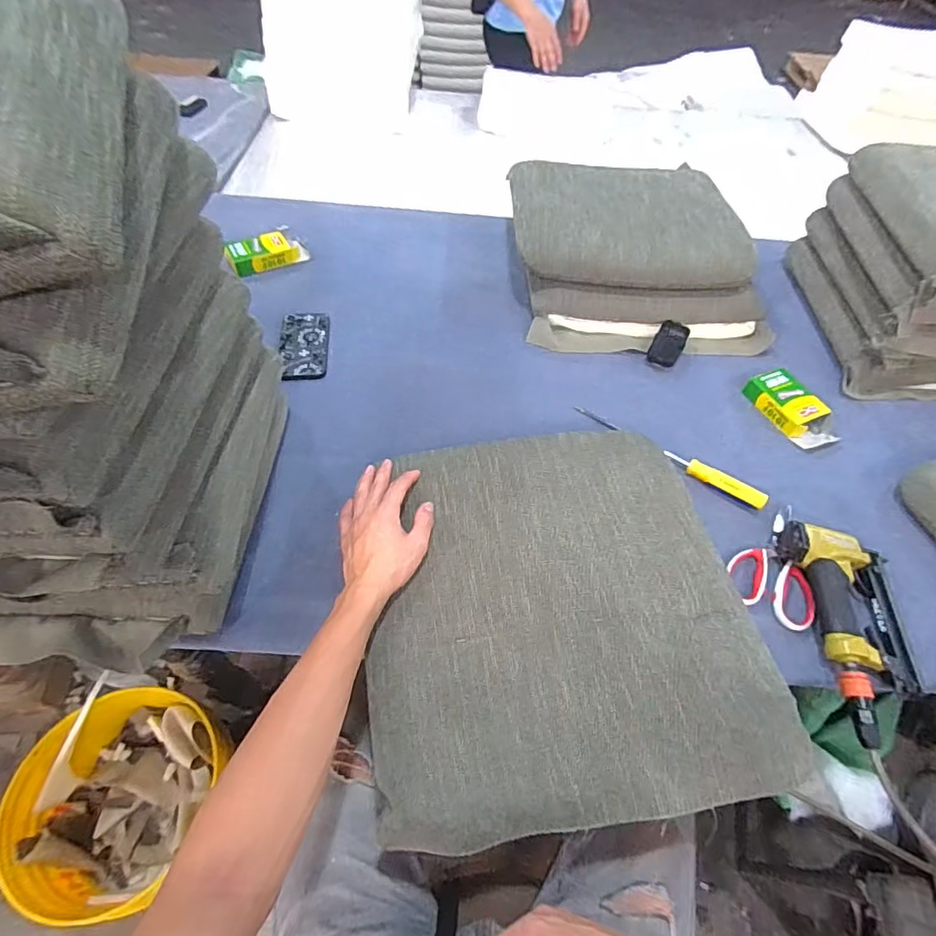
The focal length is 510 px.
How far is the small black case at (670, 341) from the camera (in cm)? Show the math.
Edge pixels: (678, 322), (656, 367)
True size across the line of sight ≈ 9.0 cm
Apparent size = √((678 - 656)² + (367 - 322)²) = 50 px
Depth = focal length · true size / apparent size = 510 · 9.0 / 50 = 91.8 cm
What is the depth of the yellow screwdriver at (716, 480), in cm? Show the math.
Edge pixels: (663, 452), (767, 505)
True size across the line of sight ≈ 17.1 cm
Apparent size = √((767 - 663)² + (505 - 452)²) = 117 px
Depth = focal length · true size / apparent size = 510 · 17.1 / 117 = 74.5 cm
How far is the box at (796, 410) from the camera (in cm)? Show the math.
Edge pixels: (758, 374), (832, 445)
True size across the line of sight ≈ 16.9 cm
Apparent size = √((832 - 758)² + (445 - 374)²) = 103 px
Depth = focal length · true size / apparent size = 510 · 16.9 / 103 = 83.7 cm
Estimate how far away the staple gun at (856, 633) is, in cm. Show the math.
Edge pixels: (776, 520), (878, 746)
True size across the line of sight ≈ 30.2 cm
Apparent size = √((878 - 776)² + (746 - 520)²) = 248 px
Depth = focal length · true size / apparent size = 510 · 30.2 / 248 = 62.1 cm
